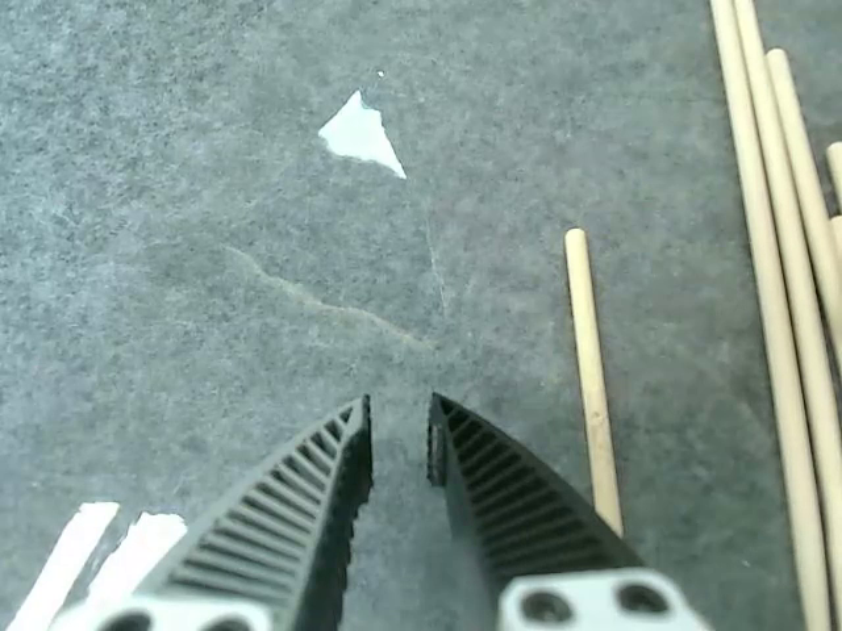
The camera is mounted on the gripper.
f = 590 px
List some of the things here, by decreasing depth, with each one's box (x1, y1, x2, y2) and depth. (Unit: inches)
1. wooden dowel rod: [828, 142, 842, 213]; 6.4 in
2. wooden dowel rod: [767, 49, 842, 367]; 6.1 in
3. wooden dowel rod: [564, 229, 624, 535]; 5.9 in
4. wooden dowel rod: [710, 0, 830, 631]; 5.9 in
5. wooden dowel rod: [735, 0, 842, 607]; 5.8 in

